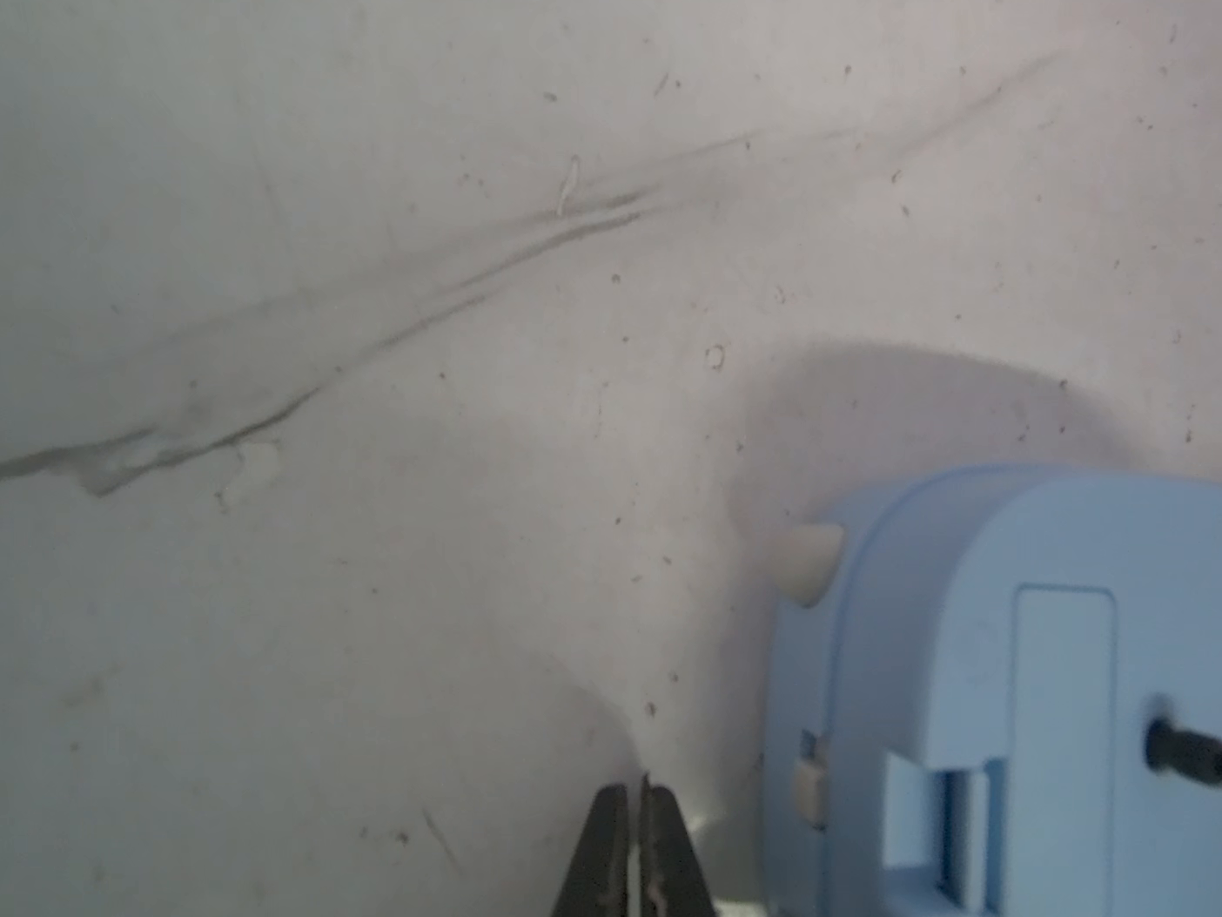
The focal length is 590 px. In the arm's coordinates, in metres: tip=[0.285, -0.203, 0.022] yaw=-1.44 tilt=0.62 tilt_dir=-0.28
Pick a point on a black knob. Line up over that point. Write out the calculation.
Black knob: at (1191, 752)
Spot straight below the gripper: (633, 809)
Gap right in the image ≈ 0.063 m
Gap up in the image ≈ 0.016 m
Image right, in the arm's axes = (cos(yaw), sin(yaw)) = (cos(-1.44), sin(-1.44)) = (0.130, -0.991)
Image up, in the arm's axes = (-sin(yaw), cos(yaw)) = (0.991, 0.130)
Move = gap right × image right + gap up × image up = 0.063 × (0.130, -0.991) + 0.016 × (0.991, 0.130) = (0.024, -0.060) m
Target = tip + move = (0.285, -0.203) + (0.024, -0.060) = (0.309, -0.263) m
Length of the move = √(0.024² + (-0.060)²) = 0.065 m
Lined up to begin with (within 0.02 m)? 0.065 ≥ 0.02, so no
